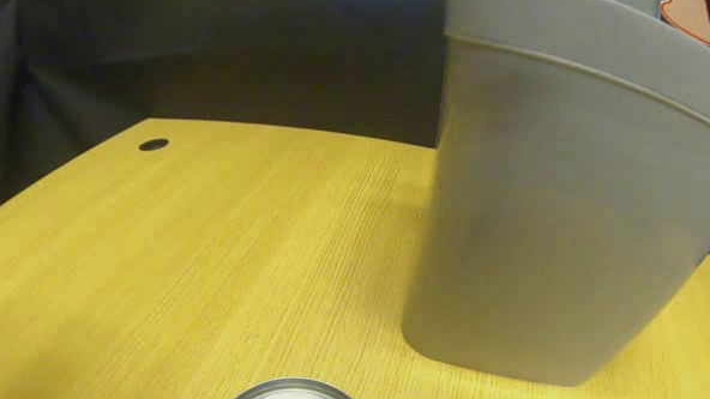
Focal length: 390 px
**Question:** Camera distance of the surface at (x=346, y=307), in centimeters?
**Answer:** 29.0 centimeters

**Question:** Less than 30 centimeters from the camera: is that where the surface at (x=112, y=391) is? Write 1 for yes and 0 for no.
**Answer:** 1

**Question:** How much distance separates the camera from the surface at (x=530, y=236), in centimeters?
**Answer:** 18.4 centimeters

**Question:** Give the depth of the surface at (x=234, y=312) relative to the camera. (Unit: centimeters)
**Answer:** 27.3 centimeters

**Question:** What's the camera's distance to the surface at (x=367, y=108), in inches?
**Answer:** 24.0 inches

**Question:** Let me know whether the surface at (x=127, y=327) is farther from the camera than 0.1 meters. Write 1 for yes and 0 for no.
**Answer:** 1

